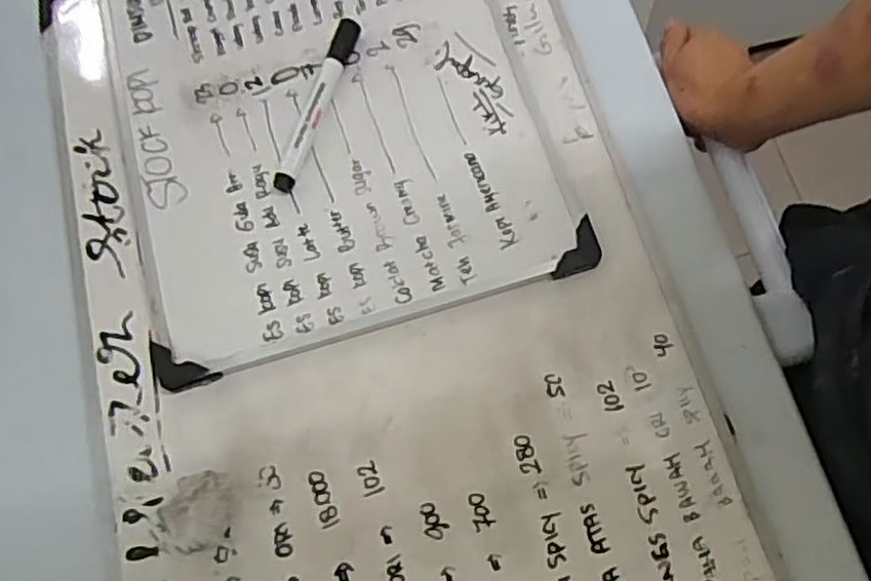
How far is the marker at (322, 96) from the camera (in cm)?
53.1
